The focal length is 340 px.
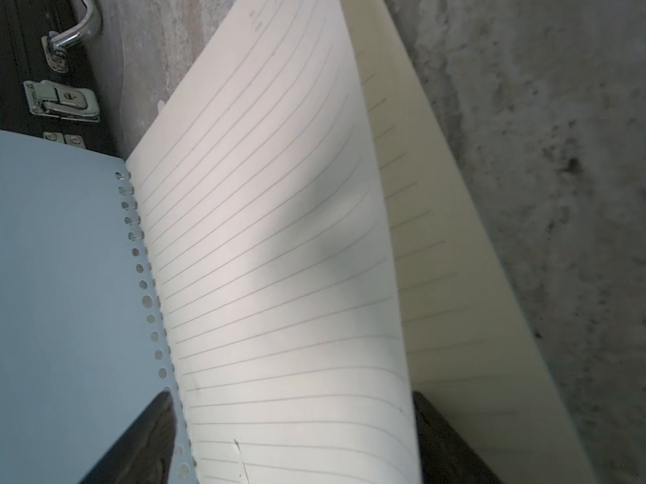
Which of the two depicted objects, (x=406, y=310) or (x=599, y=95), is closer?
(x=599, y=95)

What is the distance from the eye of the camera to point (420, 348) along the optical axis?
10.4cm

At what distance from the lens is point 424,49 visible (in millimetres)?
96

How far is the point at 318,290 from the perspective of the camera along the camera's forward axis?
123mm

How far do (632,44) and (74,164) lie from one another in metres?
0.235

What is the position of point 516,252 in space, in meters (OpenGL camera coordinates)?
(0.046, -0.002, -0.089)

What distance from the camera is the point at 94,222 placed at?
180 mm

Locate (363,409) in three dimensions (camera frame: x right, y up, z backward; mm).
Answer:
(12, -52, -118)

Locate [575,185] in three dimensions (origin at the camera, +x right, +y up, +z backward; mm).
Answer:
(55, 12, -81)

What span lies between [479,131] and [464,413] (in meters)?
0.070

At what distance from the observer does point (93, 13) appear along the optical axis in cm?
21.9

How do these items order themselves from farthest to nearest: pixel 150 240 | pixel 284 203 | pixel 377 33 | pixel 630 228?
pixel 150 240
pixel 284 203
pixel 377 33
pixel 630 228

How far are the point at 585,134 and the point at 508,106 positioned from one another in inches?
0.65

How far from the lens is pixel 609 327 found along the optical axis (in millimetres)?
81

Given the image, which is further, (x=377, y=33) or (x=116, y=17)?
(x=116, y=17)

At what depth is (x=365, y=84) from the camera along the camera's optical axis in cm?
10.6

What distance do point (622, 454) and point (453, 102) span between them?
8.2 centimetres

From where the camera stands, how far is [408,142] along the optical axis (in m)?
0.100

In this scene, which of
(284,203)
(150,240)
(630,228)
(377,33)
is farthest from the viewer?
(150,240)

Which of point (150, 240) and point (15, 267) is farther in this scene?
point (150, 240)

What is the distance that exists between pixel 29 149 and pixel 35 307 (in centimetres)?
8.2

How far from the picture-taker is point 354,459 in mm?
122
